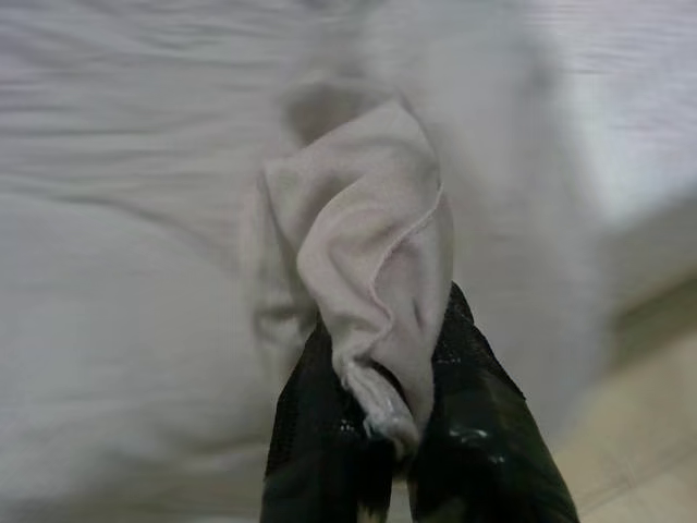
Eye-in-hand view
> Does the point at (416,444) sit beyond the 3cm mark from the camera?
yes
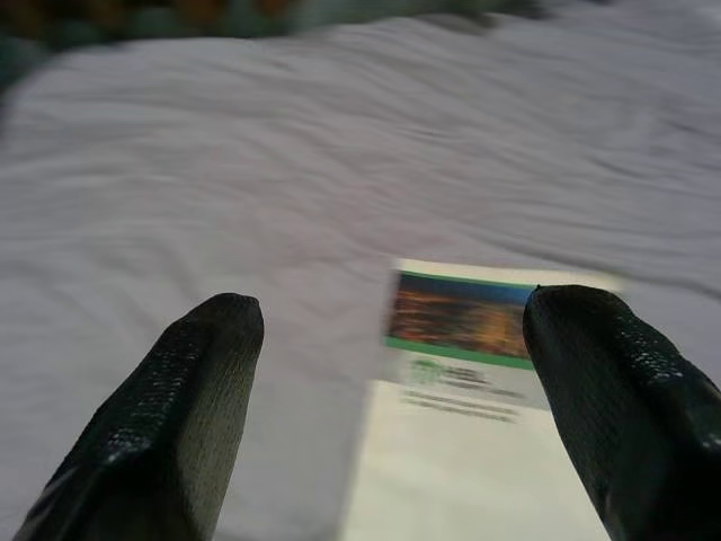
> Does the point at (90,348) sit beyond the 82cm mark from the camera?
no
